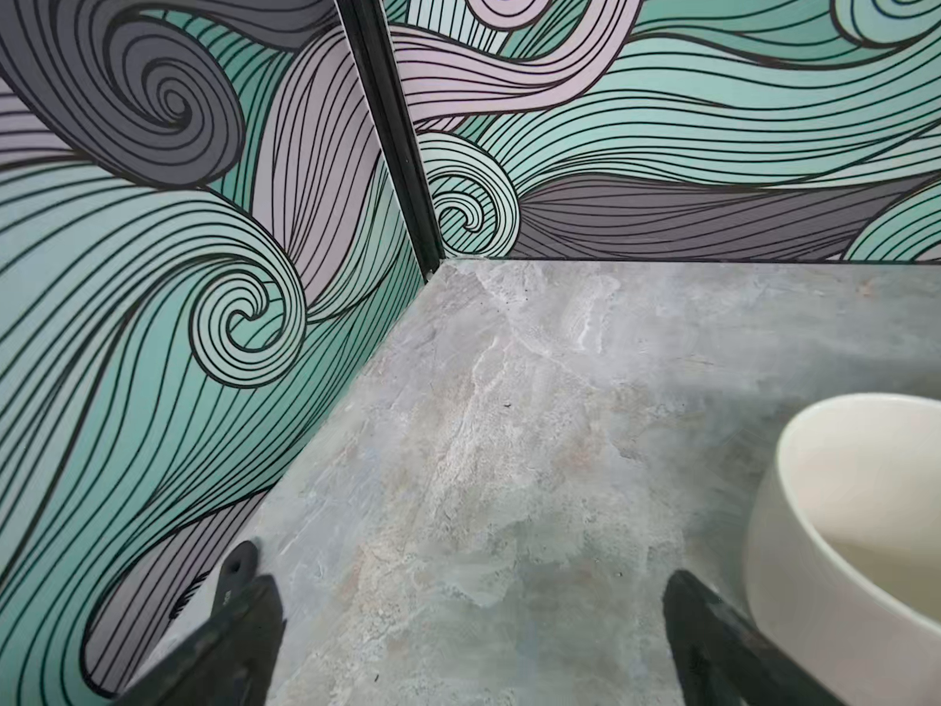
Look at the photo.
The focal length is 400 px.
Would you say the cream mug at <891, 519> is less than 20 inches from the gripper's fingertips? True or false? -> true
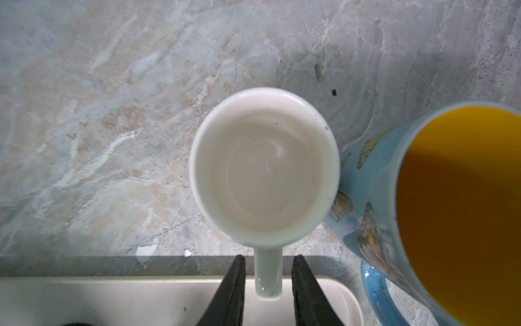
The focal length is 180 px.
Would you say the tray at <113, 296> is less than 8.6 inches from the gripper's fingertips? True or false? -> true
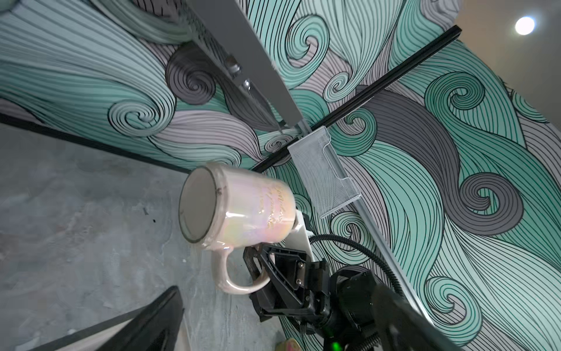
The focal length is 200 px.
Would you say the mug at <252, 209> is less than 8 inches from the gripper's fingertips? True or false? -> true
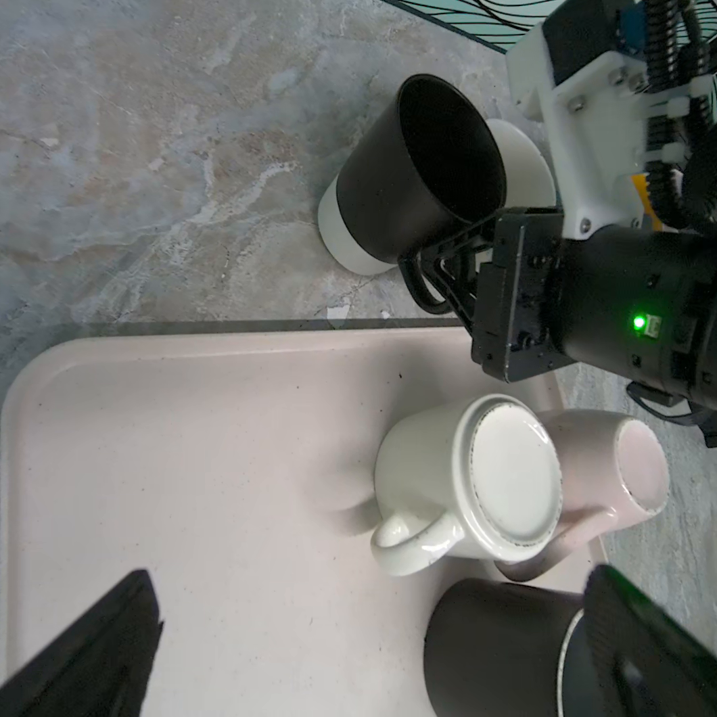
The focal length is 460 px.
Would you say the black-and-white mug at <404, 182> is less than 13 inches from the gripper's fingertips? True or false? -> true
